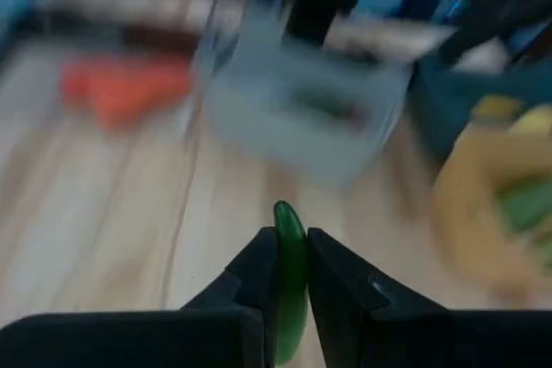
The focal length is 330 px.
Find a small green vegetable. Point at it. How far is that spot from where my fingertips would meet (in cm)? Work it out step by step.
Where the fingertips would meet: pixel (292, 245), depth ≈ 11.0 cm
Small green vegetable: pixel (535, 199), depth ≈ 32.7 cm
Ahead = object depth - fingertip depth = 32.7 - 11.0 = 21.7 cm
Right of the fingertips ≈ 26.2 cm
Down from the fingertips ≈ -0.7 cm
Total distance = √(ahead² + right² + down²) = √(21.7² + 26.2² + (-0.7)²) = 34.0 cm
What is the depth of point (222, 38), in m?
0.344
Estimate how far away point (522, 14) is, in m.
0.380
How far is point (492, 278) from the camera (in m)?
0.302
